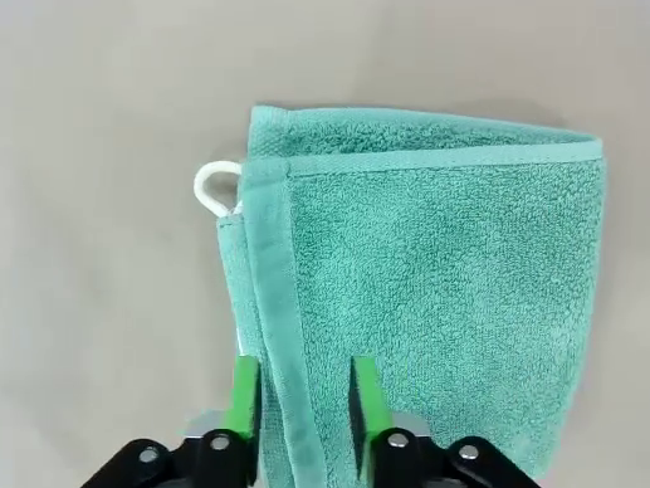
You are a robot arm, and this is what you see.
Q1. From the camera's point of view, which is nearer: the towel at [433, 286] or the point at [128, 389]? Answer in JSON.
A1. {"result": "towel at [433, 286]"}

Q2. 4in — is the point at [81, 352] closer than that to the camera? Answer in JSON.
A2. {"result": false}

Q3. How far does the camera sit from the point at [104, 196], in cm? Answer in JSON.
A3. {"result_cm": 21.6}

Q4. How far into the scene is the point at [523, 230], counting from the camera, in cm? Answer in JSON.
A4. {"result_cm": 19.2}

